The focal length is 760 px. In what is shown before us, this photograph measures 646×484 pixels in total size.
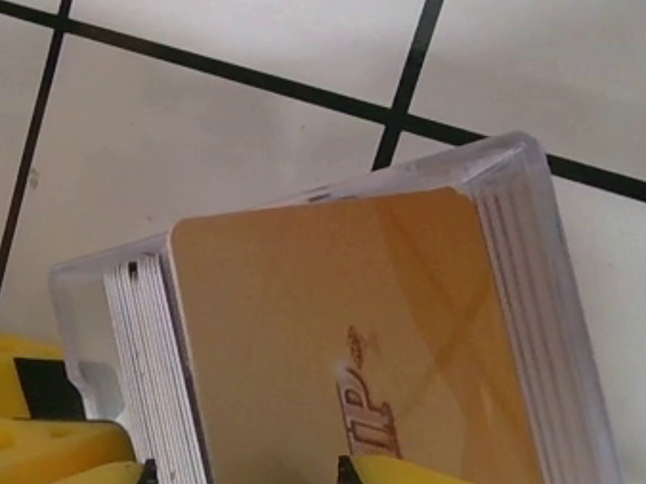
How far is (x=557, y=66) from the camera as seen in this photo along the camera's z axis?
6.34 inches

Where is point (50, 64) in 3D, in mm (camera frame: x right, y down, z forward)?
(-76, -50, 204)

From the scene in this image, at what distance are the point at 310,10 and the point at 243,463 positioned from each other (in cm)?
11.6

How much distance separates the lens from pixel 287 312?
107mm

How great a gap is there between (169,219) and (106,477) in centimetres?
11.7

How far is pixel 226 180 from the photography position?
0.615 ft

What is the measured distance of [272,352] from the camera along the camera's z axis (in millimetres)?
103

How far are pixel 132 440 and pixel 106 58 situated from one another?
108 mm

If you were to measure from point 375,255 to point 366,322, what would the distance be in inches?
0.49

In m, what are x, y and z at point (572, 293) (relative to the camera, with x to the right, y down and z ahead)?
(0.051, 0.010, 0.162)

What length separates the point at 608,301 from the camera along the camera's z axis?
0.16 meters

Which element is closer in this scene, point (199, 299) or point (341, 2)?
point (199, 299)

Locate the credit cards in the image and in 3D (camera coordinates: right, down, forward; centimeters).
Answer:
(327, 349), at (0.0, 1.5, 11.0)

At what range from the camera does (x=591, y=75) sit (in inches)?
6.26

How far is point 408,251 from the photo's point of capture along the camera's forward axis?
133mm

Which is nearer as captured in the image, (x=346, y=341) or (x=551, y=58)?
(x=346, y=341)

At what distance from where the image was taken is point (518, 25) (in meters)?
0.16

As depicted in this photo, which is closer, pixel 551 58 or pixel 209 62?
pixel 551 58
